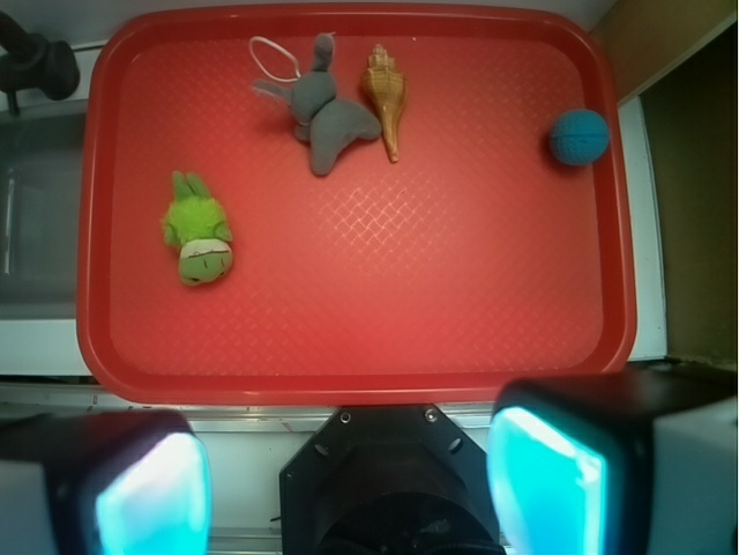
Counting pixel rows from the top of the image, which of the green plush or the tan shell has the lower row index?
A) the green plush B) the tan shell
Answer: B) the tan shell
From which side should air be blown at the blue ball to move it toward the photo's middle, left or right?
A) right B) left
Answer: A) right
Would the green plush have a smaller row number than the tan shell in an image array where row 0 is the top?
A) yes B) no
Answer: B) no
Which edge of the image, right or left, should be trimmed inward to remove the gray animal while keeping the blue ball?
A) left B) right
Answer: A) left
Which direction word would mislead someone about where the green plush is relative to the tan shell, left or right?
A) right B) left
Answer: A) right
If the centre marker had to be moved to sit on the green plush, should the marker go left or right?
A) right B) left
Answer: B) left
